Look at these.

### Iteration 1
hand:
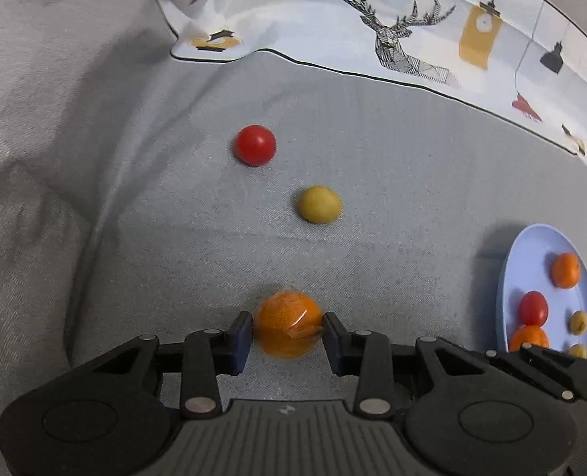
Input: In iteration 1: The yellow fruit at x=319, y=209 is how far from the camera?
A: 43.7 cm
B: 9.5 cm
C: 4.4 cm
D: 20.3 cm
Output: D

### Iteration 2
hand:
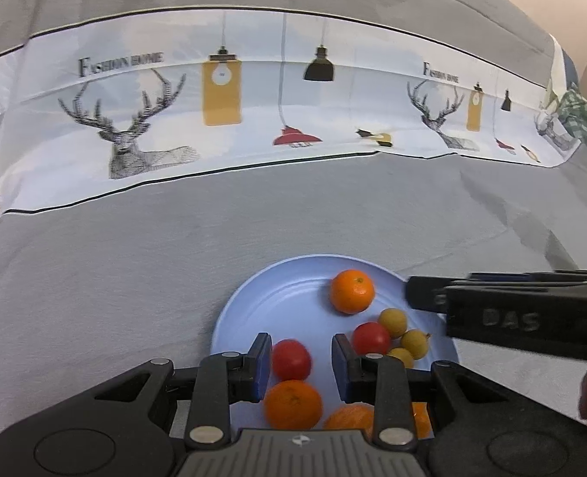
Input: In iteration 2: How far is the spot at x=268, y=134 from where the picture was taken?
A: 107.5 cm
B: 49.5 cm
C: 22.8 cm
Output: B

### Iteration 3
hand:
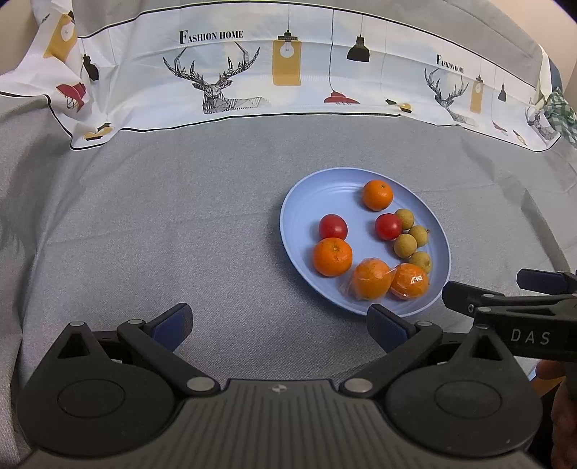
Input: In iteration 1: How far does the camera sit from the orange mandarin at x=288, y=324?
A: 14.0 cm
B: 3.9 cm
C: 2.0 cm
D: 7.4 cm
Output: A
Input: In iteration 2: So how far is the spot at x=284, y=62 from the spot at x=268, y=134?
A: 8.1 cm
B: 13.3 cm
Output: B
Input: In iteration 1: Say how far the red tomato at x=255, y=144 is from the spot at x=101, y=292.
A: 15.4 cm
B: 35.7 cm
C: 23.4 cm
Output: A
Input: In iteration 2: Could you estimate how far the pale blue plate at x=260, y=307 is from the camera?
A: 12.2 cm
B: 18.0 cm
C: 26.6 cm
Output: C
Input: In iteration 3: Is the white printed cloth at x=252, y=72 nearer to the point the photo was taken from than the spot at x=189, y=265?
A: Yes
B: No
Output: B
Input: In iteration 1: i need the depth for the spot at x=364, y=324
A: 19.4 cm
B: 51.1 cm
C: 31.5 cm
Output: A
